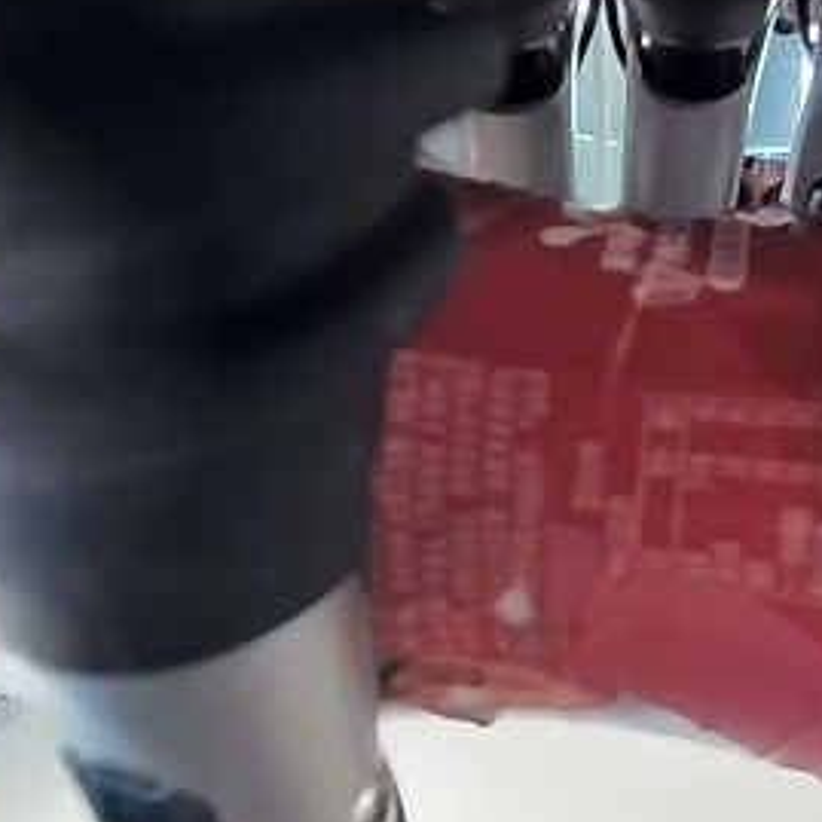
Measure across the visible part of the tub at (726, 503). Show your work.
Real span ~ 5.2 cm
Edges: (704, 729), (756, 219)
Span in the image = sqrt((756 - 704)**2 + (729 - 219)**2) = 513 px
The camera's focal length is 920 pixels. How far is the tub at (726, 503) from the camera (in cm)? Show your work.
Distance = focal length * real span / span in the image = 920 * 5.2 / 513 = 9.3 cm
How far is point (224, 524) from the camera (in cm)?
6.4
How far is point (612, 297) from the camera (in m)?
0.091
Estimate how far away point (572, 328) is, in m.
0.090
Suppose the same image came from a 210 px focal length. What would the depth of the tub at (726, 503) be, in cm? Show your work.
Distance = focal length * real span / span in the image = 210 * 5.2 / 513 = 2.1 cm
